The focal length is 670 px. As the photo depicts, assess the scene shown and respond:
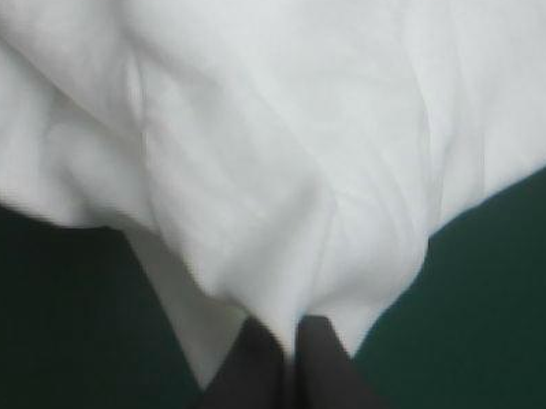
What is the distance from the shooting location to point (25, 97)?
19.5 centimetres

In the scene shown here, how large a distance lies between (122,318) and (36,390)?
38 millimetres

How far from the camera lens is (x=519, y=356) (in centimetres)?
30.1

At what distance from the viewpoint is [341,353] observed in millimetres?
101

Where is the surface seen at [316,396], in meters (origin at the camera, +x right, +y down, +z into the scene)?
(0.006, 0.025, 0.089)

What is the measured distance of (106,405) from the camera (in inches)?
9.93

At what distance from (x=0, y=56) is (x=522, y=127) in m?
0.182

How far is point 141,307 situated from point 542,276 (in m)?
0.173

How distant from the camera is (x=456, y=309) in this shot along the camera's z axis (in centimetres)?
28.8

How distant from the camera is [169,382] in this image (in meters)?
0.256

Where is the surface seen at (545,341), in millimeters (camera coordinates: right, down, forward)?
(121, 61, 303)

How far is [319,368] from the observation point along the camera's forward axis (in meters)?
0.096

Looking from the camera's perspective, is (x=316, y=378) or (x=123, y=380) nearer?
(x=316, y=378)

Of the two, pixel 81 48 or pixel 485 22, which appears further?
pixel 485 22

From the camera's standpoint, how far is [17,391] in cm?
24.3

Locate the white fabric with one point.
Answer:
(333, 96)

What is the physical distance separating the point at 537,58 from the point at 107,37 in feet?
0.541
